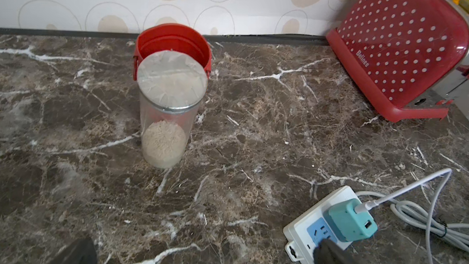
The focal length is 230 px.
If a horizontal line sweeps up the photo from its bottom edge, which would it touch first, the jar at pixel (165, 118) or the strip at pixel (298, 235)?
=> the strip
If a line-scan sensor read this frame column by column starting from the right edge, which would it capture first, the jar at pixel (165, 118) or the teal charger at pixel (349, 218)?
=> the teal charger
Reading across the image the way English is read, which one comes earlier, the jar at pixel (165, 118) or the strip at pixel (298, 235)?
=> the jar
